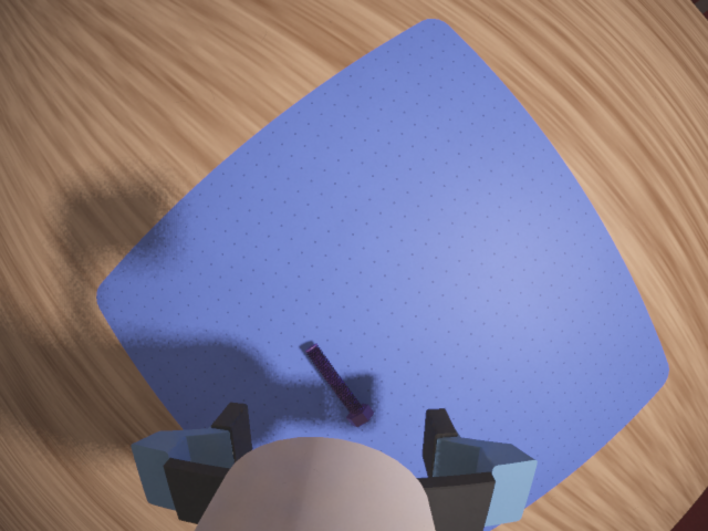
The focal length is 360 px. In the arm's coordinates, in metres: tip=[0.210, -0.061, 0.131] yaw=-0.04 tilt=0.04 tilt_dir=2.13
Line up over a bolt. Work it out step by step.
Bolt: at (341, 388)
Where the gripper would land: (343, 394)
Error right in the picture ≈ -0.001 m
Error up in the picture ≈ 0.003 m
Picture right, in the arm's axes = (cos(yaw), sin(yaw)) = (cos(-0.04), sin(-0.04)) = (0.999, -0.040)
Picture up, in the arm's axes = (-sin(yaw), cos(yaw)) = (0.040, 0.999)
Move = error right * picture right + error up * picture up = -0.001 * (0.999, -0.040) + 0.003 * (0.040, 0.999) = (-0.001, 0.003) m
Target = tip + move = (0.210, -0.061) + (-0.001, 0.003) = (0.209, -0.058) m
Distance to move = sqrt((-0.001)^2 + 0.003^2) = 0.003 m
Lined up already (within 0.02 m)? 0.003 < 0.02, so yes
